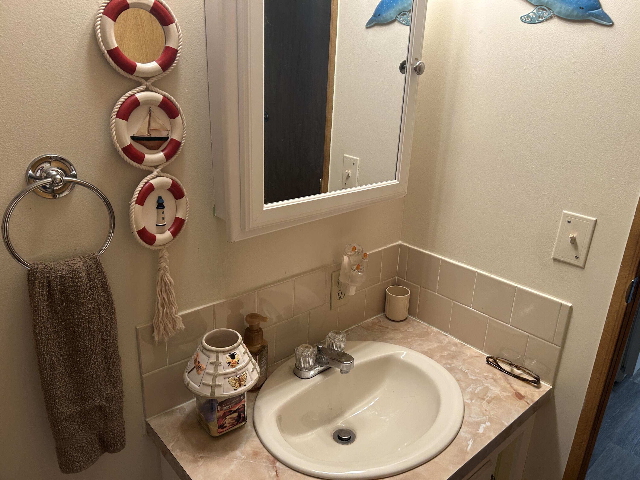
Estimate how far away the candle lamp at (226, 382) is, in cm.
96.9
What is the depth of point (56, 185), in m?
0.710
